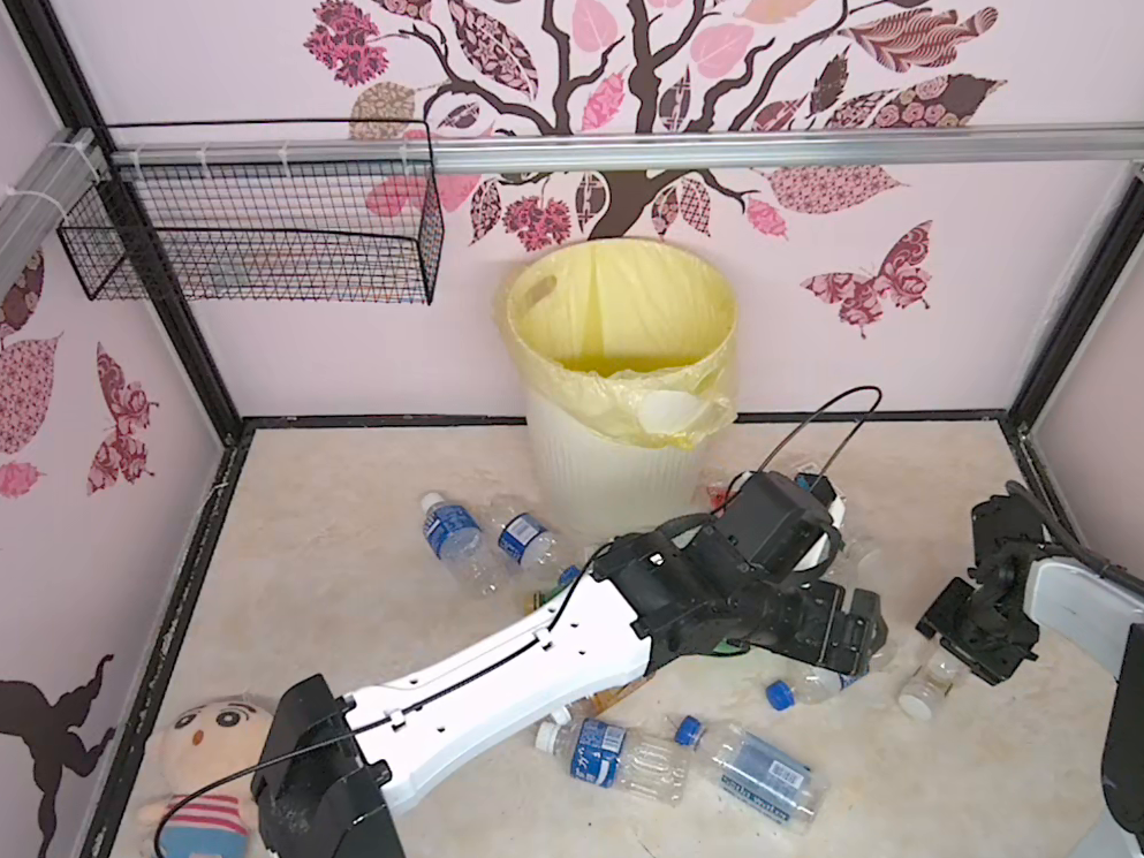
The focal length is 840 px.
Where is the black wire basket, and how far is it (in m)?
(190, 210), 0.960 m
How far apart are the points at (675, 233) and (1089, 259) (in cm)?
53.7
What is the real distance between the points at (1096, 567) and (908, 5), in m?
0.59
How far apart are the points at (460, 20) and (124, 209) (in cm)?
44.2
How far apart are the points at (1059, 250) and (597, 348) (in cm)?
62.0
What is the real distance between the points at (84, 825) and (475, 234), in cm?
81.1
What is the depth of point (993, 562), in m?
0.73
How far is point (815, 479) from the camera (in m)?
0.66
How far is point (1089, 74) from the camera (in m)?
0.92
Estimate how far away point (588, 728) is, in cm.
86.9
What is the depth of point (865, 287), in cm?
114.2
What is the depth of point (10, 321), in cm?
80.9
